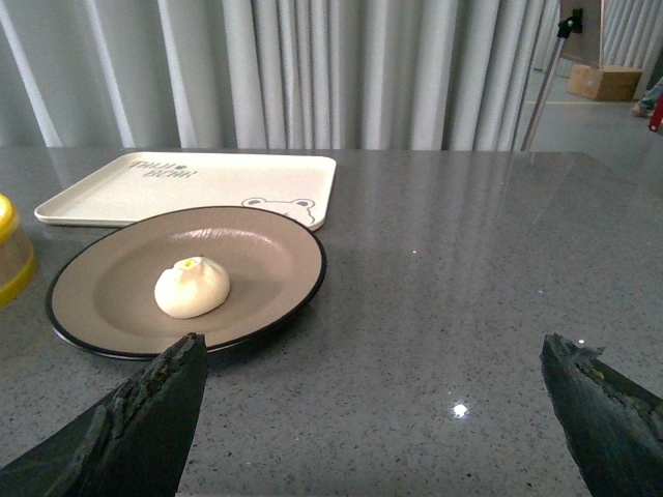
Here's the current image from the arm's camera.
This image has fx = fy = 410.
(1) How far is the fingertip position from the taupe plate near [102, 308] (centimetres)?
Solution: 29.1
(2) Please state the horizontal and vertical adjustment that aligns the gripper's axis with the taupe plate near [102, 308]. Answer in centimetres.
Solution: 18.9 left, 12.8 down
